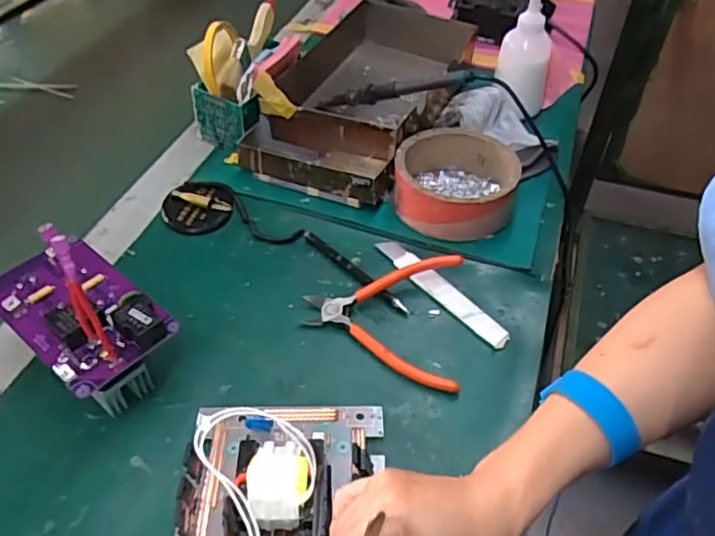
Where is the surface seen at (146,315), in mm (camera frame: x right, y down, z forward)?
(-147, 33, 429)

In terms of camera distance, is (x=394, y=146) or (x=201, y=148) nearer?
(x=394, y=146)

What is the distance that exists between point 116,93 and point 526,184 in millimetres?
521

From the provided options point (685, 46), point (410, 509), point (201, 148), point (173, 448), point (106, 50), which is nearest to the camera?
point (410, 509)

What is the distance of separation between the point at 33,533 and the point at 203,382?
14.9 centimetres

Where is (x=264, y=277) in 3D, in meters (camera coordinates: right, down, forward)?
(-0.087, 0.009, 0.571)

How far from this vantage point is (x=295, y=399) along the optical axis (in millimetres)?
479

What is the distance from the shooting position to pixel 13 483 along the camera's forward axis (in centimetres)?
42.3

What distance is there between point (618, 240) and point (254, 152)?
1.086 m

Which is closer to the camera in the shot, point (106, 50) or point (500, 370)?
point (500, 370)

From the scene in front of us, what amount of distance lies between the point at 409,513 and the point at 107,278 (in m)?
0.300

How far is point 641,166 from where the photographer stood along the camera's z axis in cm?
131.6

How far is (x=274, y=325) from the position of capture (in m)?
0.533

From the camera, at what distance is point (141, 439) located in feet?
1.485

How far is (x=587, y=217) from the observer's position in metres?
1.487

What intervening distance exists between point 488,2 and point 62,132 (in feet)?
2.022

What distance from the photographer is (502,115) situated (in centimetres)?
72.3

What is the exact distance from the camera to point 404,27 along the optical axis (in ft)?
2.723

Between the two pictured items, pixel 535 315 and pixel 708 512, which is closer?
pixel 708 512

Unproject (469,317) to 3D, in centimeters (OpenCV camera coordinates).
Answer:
(9.8, 4.4, 53.2)

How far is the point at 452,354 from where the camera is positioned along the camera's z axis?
1.682ft

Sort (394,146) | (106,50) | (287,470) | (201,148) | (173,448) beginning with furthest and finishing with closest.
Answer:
(106,50), (201,148), (394,146), (173,448), (287,470)

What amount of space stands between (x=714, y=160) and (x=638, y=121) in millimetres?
239
